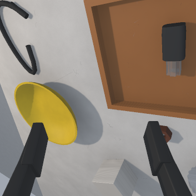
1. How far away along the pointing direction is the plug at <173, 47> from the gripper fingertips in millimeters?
61
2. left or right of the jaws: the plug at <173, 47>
right
